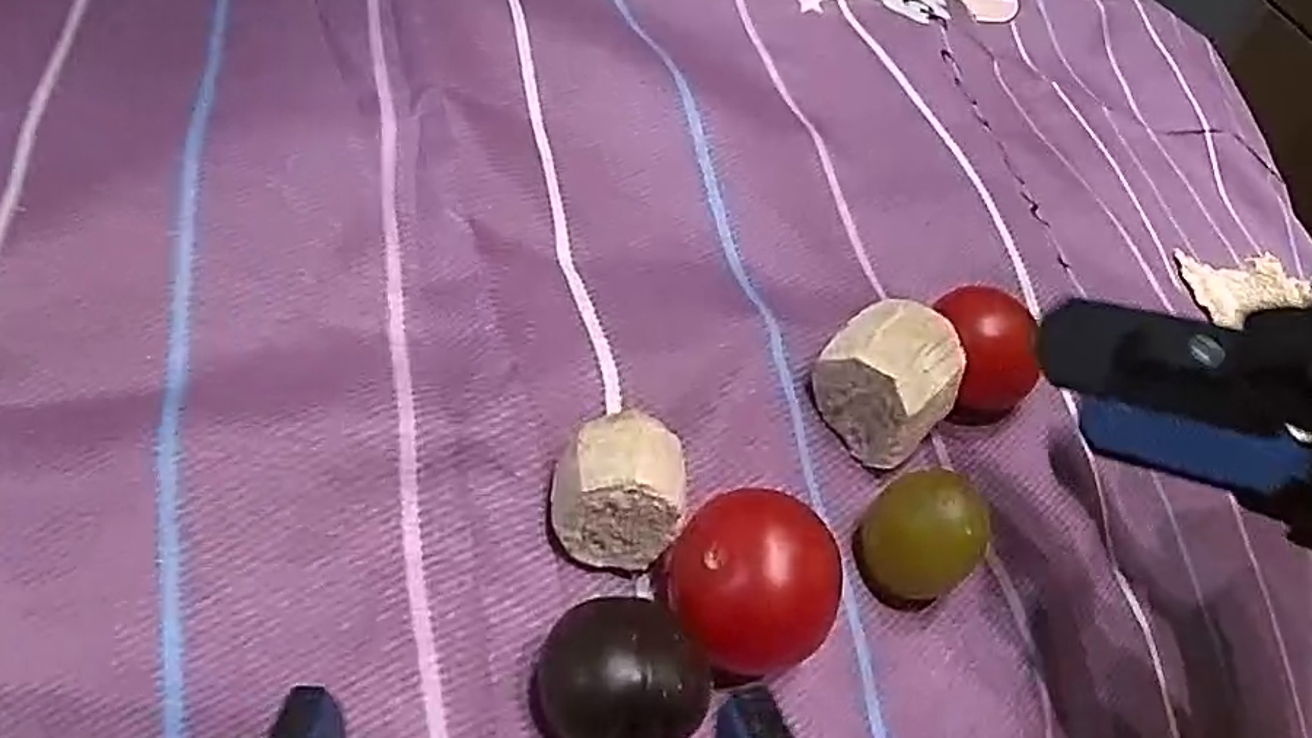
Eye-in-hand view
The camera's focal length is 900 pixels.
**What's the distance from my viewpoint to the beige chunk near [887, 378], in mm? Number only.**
175

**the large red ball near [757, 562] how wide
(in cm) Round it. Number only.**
3

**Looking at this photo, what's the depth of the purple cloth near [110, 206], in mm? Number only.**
170

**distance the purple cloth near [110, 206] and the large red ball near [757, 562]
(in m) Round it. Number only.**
0.15

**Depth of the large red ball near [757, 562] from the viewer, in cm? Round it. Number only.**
14

